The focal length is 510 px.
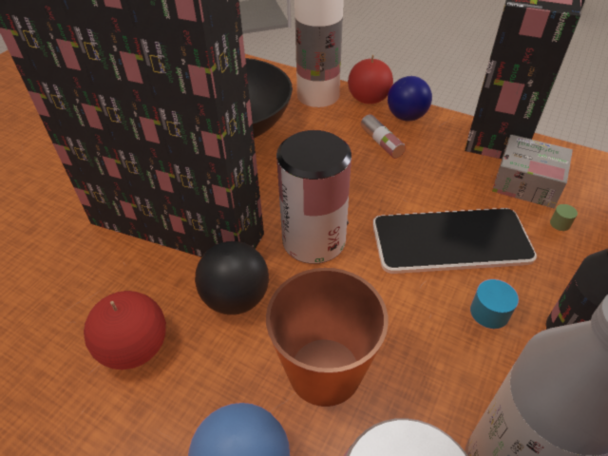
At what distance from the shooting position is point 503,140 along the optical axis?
59.9 centimetres

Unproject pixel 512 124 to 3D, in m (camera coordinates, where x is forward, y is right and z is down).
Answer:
(0.581, 0.239, -0.118)

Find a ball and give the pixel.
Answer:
(409, 98)

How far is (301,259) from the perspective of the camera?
0.507 metres

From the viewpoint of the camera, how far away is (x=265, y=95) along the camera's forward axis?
687 mm

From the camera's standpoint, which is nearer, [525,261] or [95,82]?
[95,82]

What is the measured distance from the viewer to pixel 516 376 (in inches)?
11.23

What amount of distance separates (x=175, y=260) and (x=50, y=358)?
14.2 cm

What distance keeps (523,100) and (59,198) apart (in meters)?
0.534

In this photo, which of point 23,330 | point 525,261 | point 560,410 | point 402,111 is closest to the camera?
point 560,410

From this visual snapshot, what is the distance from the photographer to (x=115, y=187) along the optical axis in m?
0.486

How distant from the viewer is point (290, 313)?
40.9 centimetres

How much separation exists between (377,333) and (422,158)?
30.7 centimetres

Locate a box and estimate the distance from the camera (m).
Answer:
[521, 71], 0.535 m

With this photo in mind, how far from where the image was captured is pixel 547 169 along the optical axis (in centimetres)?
54.6

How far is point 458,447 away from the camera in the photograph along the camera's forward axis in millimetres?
276

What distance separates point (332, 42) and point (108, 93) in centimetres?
32.8

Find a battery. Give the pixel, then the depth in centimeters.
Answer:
[383,136], 62.2 centimeters

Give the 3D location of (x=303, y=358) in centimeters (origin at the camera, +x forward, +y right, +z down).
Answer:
(43.7, 0.0, 11.3)

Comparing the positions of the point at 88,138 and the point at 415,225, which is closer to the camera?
the point at 88,138
